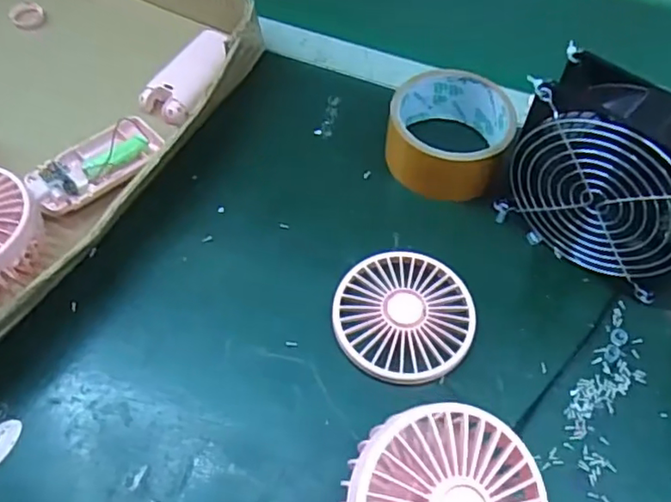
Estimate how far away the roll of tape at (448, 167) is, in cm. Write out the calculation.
Edge pixels: (385, 135), (515, 135)
Actual size ≈ 9.5 cm
Size in the image = 515 − 385 = 130 px
Focal length ≈ 600 px
Depth = focal length × actual size / size in the image = 600 × 9.5 / 130 = 43.8 cm
